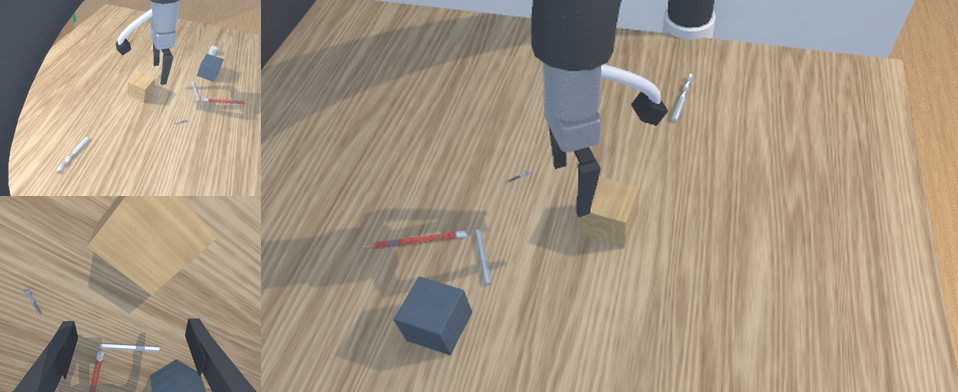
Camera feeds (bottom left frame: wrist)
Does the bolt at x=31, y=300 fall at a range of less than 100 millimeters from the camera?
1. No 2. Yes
1. No
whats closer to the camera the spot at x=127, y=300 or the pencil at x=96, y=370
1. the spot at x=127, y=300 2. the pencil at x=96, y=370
1. the spot at x=127, y=300
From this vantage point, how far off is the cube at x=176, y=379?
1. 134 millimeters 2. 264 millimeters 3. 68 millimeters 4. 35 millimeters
2. 264 millimeters
